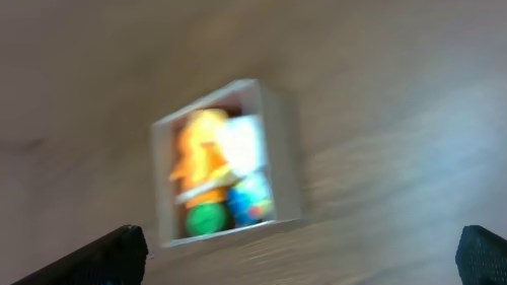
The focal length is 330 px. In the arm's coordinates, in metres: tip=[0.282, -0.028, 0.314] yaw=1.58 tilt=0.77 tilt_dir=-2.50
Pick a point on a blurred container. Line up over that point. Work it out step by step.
Blurred container: pixel (283, 156)
Spot straight below the gripper: (442, 198)
Gap right in the picture ~ -0.200 m
Gap up in the picture ~ 0.052 m
Picture right, in the arm's axes = (cos(yaw), sin(yaw)) = (cos(1.58), sin(1.58)) = (-0.009, 1.000)
Picture up, in the arm's axes = (-sin(yaw), cos(yaw)) = (-1.000, -0.009)
Move = gap right * picture right + gap up * picture up = -0.200 * (-0.009, 1.000) + 0.052 * (-1.000, -0.009) = (-0.050, -0.200) m
Goal = tip + move = (0.282, -0.028) + (-0.050, -0.200) = (0.232, -0.228) m
Distance to move = sqrt((-0.050)**2 + (-0.200)**2) = 0.206 m
Lined up before the move (within 0.02 m)? 0.206 >= 0.02, so no
